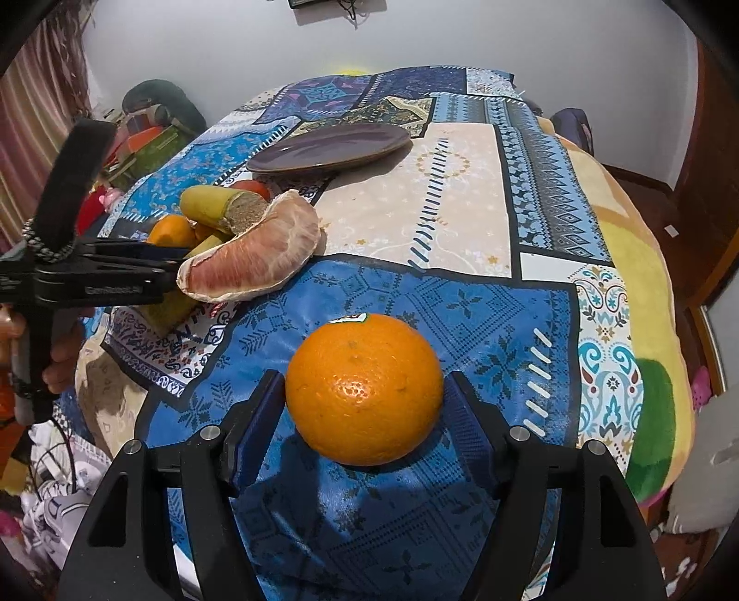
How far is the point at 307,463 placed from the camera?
4.55 inches

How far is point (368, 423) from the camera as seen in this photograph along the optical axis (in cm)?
8.7

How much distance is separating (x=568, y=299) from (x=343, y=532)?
6.94 inches

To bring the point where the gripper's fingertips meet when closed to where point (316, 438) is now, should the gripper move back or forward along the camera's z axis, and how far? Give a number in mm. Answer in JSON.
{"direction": "back", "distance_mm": 37}

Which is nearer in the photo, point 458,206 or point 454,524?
point 454,524

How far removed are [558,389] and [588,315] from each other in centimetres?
5.4

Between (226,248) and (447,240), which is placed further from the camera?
(447,240)

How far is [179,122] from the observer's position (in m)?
1.11

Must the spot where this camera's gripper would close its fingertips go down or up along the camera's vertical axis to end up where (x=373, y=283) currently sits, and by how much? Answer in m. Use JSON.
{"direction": "up", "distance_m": 0.051}

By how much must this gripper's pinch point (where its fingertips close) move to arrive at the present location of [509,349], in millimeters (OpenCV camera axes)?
(78, -14, 7)

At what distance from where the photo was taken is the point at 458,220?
200 mm

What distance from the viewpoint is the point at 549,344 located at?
0.13m

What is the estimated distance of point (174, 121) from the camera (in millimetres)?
1094

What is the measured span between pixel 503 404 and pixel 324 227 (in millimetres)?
174

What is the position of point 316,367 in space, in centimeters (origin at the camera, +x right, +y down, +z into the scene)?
(-1.5, 2.1, 9.7)

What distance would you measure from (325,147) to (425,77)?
0.33 m

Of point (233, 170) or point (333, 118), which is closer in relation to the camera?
point (233, 170)

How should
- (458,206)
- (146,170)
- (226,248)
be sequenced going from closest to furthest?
1. (226,248)
2. (458,206)
3. (146,170)

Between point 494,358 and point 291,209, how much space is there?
0.518 ft

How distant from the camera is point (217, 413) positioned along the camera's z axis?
0.13 metres

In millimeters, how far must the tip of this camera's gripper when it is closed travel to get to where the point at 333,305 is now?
60

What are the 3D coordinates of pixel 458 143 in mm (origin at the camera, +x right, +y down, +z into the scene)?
(109, -181, 267)

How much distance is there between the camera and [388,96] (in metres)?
0.40

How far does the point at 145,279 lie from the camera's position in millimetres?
120

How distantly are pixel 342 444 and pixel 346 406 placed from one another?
0.01 m

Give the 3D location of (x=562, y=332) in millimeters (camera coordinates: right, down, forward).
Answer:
(115, 15, 132)

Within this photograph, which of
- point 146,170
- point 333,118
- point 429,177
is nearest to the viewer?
point 429,177
